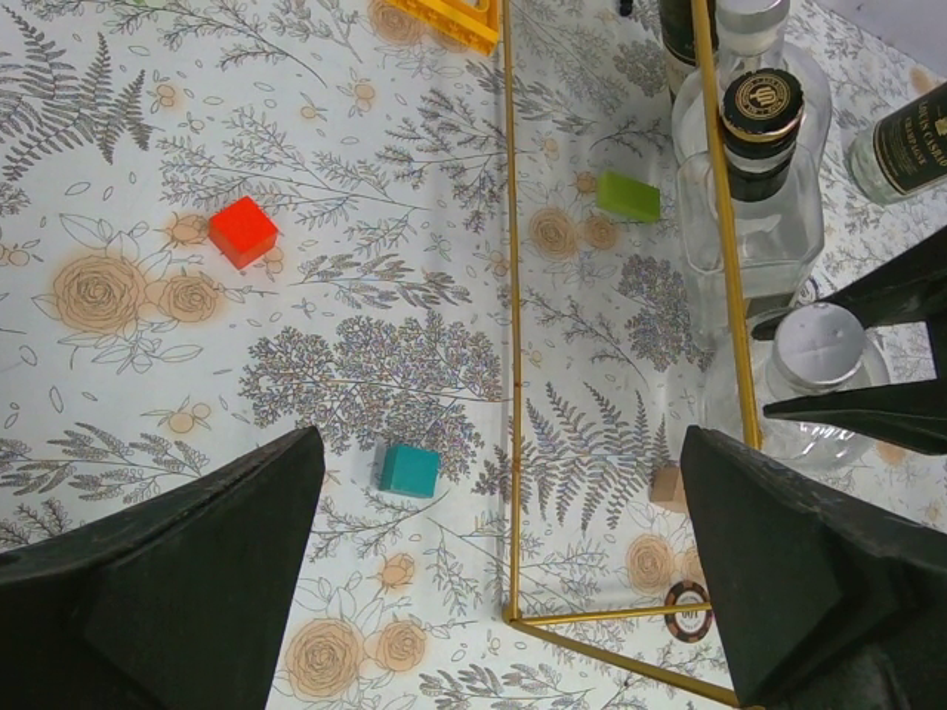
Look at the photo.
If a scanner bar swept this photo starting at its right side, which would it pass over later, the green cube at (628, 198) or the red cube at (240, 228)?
The red cube.
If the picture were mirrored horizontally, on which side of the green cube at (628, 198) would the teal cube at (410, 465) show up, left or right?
Right.
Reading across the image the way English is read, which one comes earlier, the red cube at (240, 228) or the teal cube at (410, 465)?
The red cube.
